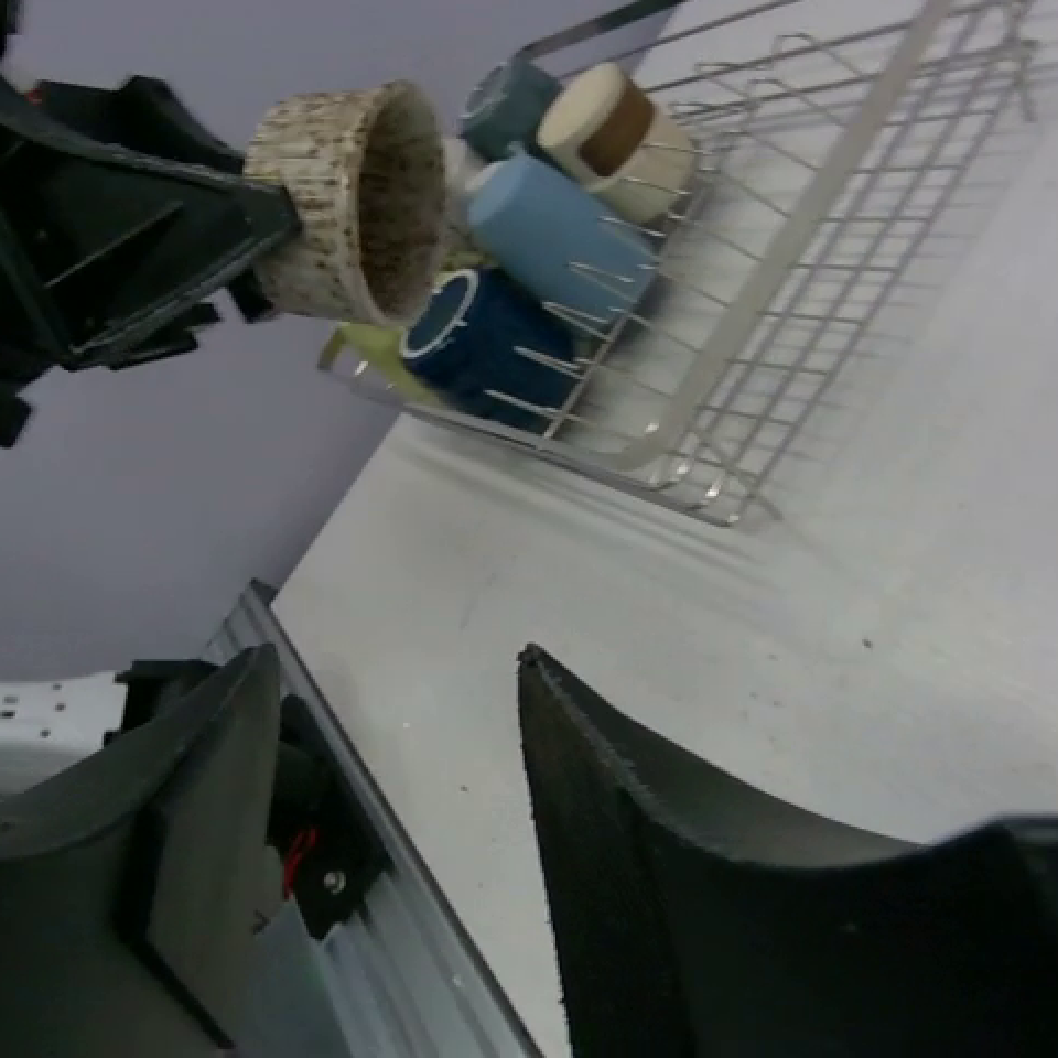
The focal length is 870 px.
**Question:** To pick up the light blue cup near (534, 221), how wide is it across? Use m. Answer in JSON.
**Answer:** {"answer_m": 0.066}

**Question:** Judging from the image, how far is the light blue cup near (534, 221) from the speckled cup near (358, 164)? Use m. Answer in JSON.
**Answer:** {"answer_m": 0.329}

**Question:** Who's closer to the camera, the light blue cup near (534, 221) or the speckled cup near (358, 164)? Answer in JSON.
**Answer:** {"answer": "speckled cup"}

**Question:** Give an estimate of the overall length of the light blue cup near (534, 221). Use m. Answer in JSON.
**Answer:** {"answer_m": 0.128}

